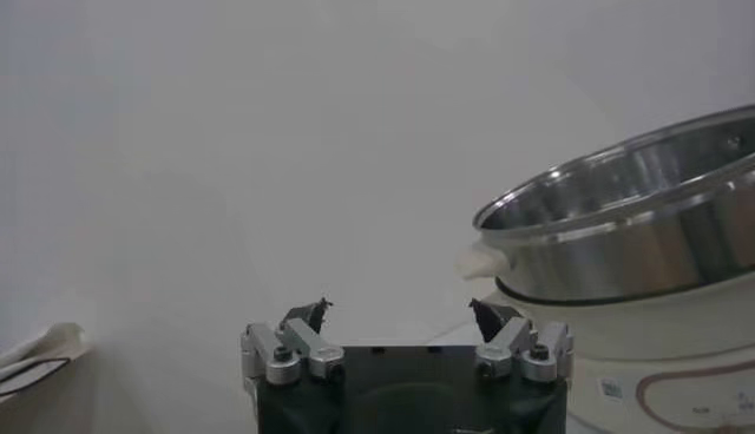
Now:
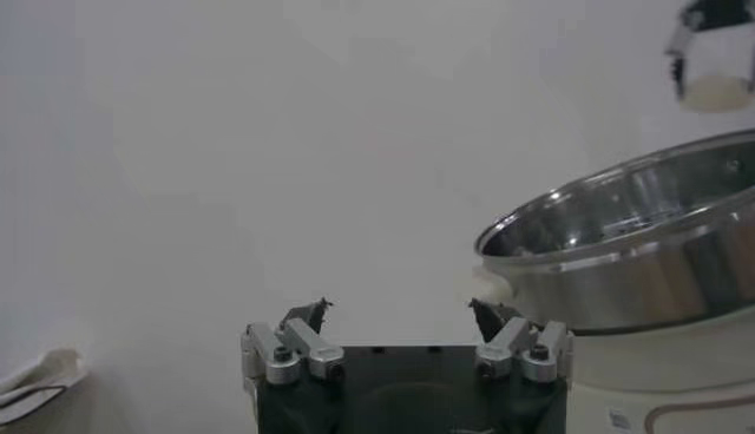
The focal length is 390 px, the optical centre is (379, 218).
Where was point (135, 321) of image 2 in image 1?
[137, 297]
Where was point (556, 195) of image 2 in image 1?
[556, 173]
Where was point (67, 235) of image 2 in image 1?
[69, 211]
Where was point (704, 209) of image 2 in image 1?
[700, 177]
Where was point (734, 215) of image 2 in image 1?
[730, 184]
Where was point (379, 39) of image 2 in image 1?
[381, 17]
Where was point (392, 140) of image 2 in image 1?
[393, 120]
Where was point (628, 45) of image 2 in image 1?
[633, 25]
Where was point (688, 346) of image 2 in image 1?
[681, 314]
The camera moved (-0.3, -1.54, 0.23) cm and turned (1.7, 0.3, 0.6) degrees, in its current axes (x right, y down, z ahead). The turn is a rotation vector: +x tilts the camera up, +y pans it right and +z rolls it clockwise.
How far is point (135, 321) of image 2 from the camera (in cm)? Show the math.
Same point in image 1: (137, 297)
Lens distortion: small
Corrected for the turn = (137, 297) rotated by (-1.7, -0.3, -0.6) degrees = (133, 312)
Shift in y = 312 - 321 = -9 px, too small to triangulate
Depth: about 63.3 cm
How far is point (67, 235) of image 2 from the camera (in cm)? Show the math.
Same point in image 1: (69, 211)
Lens distortion: small
Corrected for the turn = (69, 211) rotated by (-1.7, -0.3, -0.6) degrees = (66, 226)
Shift in y = 226 - 235 = -9 px, too small to triangulate
Depth: about 60.9 cm
